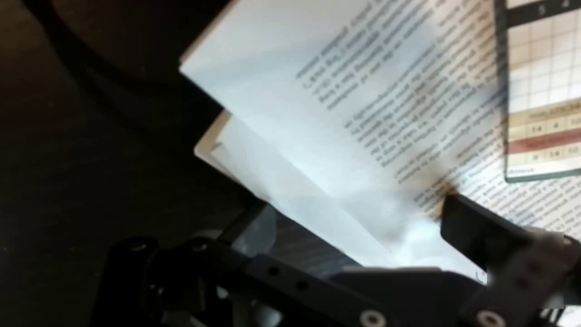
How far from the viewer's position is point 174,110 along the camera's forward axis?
126 millimetres

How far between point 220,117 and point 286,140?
2.7cm

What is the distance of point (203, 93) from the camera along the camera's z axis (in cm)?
12.4

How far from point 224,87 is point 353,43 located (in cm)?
4.8

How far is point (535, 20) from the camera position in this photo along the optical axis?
0.112 m

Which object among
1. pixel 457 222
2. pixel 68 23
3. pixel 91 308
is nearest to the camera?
pixel 68 23

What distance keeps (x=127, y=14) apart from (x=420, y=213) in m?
0.140

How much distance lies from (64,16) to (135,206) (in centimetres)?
7.5

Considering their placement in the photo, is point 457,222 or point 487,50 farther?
point 457,222

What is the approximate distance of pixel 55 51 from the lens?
0.374 ft

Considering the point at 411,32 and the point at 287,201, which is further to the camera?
the point at 287,201

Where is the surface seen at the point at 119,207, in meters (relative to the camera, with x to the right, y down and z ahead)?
(-0.074, 0.018, 0.143)

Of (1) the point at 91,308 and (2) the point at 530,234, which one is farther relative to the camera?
(1) the point at 91,308

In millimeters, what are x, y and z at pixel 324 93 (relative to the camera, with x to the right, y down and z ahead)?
(12, -26, 122)

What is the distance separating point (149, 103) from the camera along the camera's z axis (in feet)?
0.407

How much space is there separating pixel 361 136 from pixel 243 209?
0.197ft

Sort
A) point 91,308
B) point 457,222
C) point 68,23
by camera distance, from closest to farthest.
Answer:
point 68,23 < point 457,222 < point 91,308

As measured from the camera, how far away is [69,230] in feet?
0.479

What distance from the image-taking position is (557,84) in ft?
0.403

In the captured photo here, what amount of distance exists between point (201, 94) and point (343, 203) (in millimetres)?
75

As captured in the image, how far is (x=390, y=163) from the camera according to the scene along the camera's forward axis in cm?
13.8

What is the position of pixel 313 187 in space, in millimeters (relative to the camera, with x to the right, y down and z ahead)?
(9, 10, 143)

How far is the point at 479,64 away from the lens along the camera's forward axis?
0.121 metres
